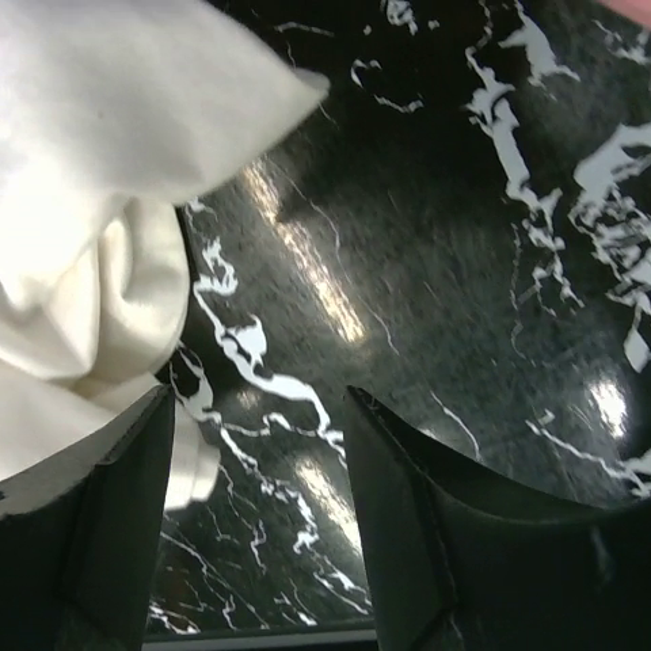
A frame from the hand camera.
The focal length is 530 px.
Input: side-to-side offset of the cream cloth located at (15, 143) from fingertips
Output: Roughly 70 millimeters to the left for the cream cloth.
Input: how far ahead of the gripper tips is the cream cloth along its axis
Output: It's 59 millimeters.
